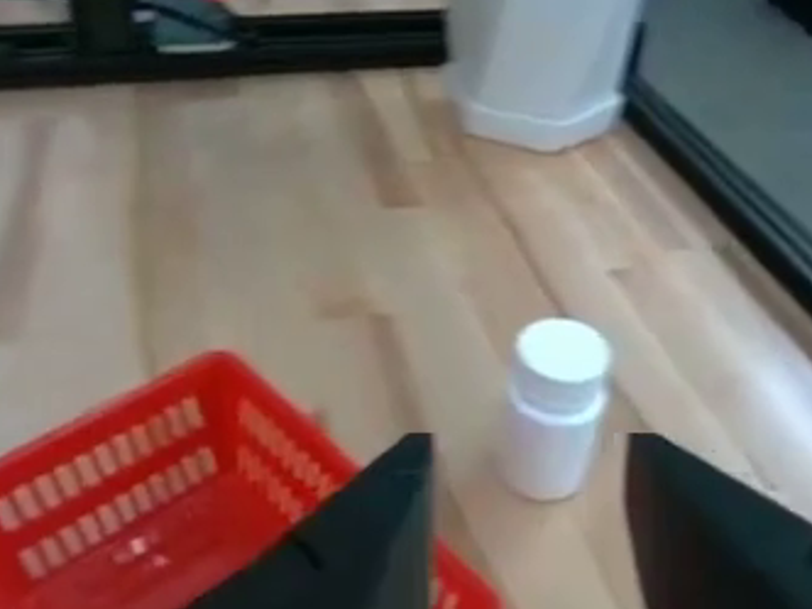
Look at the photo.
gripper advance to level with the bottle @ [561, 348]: 188 mm.
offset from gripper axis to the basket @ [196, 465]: Left: 120 mm; down: 101 mm.
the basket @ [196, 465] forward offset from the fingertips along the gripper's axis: 181 mm.
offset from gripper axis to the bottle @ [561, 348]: Right: 23 mm; down: 53 mm.
